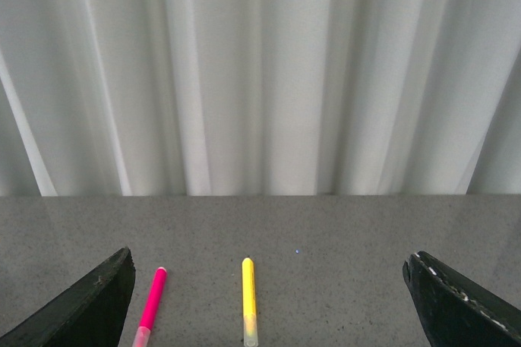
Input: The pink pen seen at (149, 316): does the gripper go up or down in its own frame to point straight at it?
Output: down
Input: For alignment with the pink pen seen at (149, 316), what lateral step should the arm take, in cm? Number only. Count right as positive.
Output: -12
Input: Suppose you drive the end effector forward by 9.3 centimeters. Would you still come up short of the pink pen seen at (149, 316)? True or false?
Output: true
